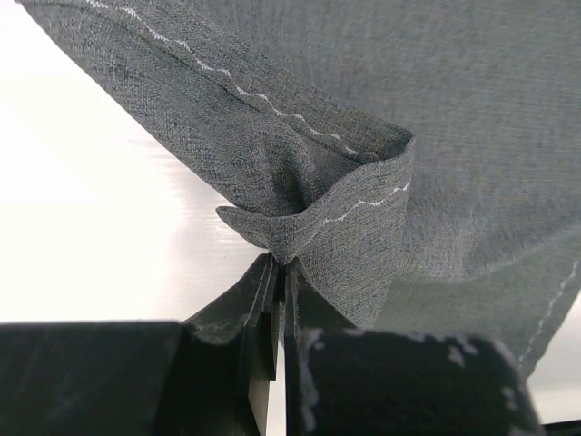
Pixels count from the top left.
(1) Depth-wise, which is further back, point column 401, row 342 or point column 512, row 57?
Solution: point column 512, row 57
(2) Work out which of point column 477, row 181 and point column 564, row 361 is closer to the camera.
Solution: point column 477, row 181
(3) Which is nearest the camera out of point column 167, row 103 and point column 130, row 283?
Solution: point column 167, row 103
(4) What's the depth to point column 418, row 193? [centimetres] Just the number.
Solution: 25.6
